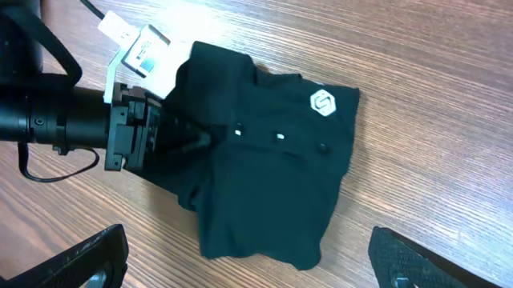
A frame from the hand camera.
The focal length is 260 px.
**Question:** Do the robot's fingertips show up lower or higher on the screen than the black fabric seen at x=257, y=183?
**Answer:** lower

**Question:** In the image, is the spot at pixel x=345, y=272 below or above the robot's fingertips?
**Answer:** below

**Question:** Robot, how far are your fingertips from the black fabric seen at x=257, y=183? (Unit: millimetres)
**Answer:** 198 mm

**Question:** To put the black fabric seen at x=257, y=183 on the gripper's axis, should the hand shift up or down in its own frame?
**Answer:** down

